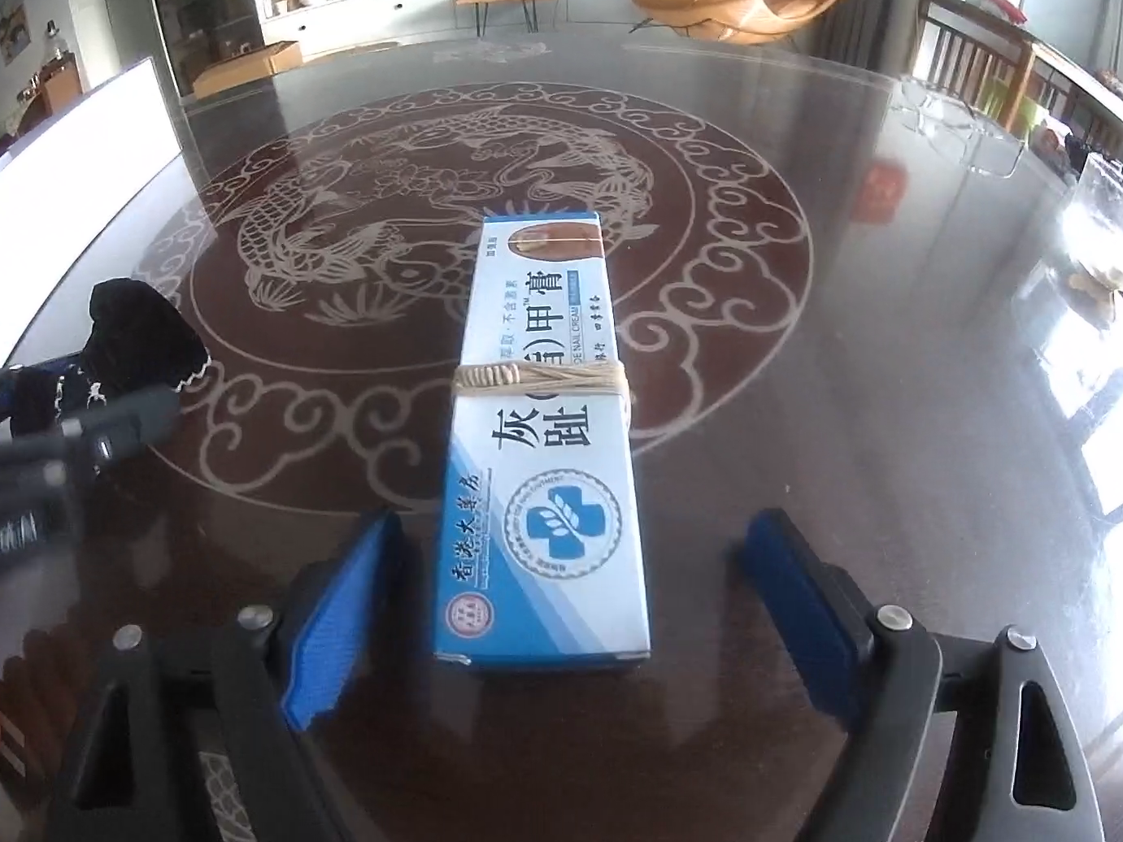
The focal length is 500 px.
- the box at (546, 463) measured width: 4.0 centimetres
- the box at (546, 463) depth from viewpoint: 10.6 centimetres
